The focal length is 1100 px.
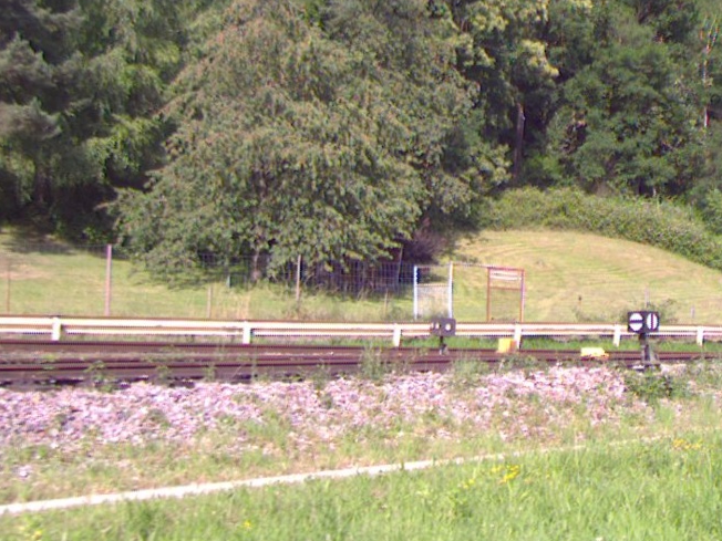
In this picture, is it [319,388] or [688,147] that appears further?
[688,147]

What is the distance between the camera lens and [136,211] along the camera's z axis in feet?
125

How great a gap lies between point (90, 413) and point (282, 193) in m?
29.6

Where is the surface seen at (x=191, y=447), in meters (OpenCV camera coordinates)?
(-1.30, 1.32, 8.51)

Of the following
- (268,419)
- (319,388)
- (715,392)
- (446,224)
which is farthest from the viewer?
(446,224)

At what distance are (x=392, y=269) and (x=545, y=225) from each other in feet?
75.5

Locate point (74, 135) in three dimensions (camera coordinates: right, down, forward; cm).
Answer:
(-1048, -474, 4217)

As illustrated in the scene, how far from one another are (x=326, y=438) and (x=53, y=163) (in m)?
33.2

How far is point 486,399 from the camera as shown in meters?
11.6

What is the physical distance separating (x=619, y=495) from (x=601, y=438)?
2.71 metres

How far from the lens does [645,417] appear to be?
12.3 m

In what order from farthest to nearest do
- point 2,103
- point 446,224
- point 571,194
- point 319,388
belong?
point 571,194 > point 446,224 > point 2,103 > point 319,388

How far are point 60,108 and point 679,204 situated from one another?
1698 inches

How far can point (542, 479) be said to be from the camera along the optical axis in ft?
25.6

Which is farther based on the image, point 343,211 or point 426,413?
point 343,211

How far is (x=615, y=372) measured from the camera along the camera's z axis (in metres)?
13.3

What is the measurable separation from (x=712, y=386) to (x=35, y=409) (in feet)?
30.1

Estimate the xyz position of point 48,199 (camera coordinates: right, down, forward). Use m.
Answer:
(-12.46, -2.66, 45.68)

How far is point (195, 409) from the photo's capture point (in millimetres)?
9435

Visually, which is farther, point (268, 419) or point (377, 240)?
point (377, 240)

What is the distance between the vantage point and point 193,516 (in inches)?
241

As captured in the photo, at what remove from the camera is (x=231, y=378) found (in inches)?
422

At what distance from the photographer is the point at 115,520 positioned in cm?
598
